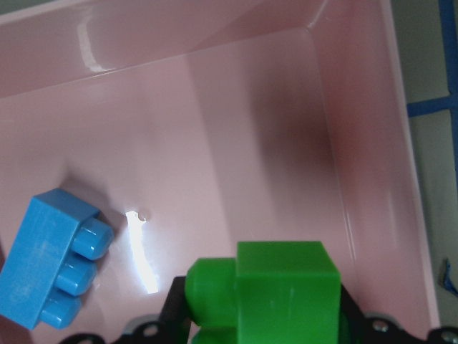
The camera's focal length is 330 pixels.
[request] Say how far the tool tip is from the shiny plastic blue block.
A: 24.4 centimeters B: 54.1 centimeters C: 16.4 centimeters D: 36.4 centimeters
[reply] C: 16.4 centimeters
